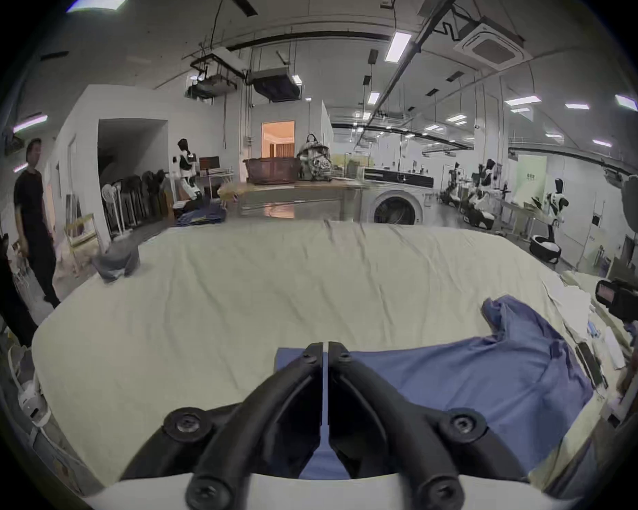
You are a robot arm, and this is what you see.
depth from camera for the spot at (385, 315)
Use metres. 0.370
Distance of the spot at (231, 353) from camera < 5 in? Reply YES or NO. NO
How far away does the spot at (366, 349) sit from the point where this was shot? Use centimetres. 29.6
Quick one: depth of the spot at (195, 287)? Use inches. 16.2
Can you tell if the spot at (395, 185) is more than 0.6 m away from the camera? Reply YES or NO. YES
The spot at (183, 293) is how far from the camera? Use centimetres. 38.5
